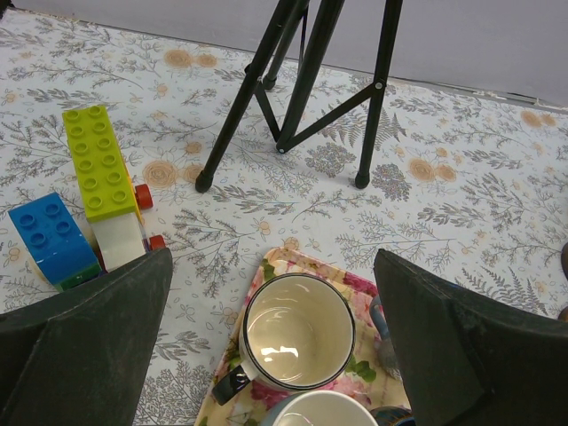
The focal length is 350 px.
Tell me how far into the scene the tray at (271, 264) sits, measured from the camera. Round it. 0.38 m
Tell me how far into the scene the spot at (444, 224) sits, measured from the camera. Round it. 0.46 m
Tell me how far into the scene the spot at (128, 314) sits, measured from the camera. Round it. 0.11 m
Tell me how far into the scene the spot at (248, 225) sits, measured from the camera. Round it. 0.40 m
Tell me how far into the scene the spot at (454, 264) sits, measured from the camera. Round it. 0.44 m
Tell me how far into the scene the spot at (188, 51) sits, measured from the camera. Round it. 0.52 m
